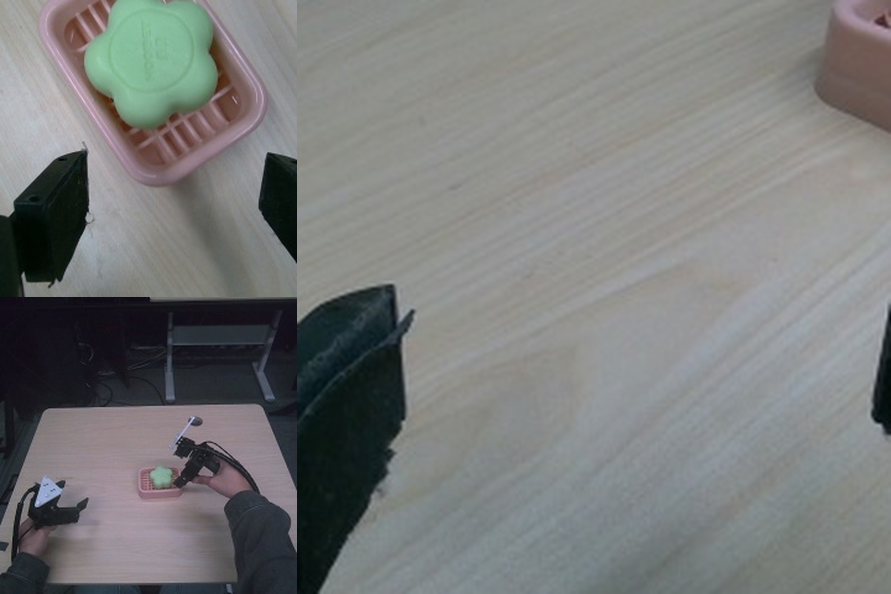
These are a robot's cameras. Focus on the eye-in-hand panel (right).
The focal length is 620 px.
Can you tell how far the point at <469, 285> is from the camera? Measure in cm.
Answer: About 20.3 centimetres.
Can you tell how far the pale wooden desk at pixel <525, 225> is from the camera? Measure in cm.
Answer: About 21.7 centimetres.
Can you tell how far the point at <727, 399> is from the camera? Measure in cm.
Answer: About 16.6 centimetres.
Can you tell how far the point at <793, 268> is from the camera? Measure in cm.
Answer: About 19.1 centimetres.
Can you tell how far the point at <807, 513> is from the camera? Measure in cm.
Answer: About 14.5 centimetres.
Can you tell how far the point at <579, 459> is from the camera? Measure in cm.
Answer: About 16.0 centimetres.
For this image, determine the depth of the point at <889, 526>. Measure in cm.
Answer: About 14.1 centimetres.
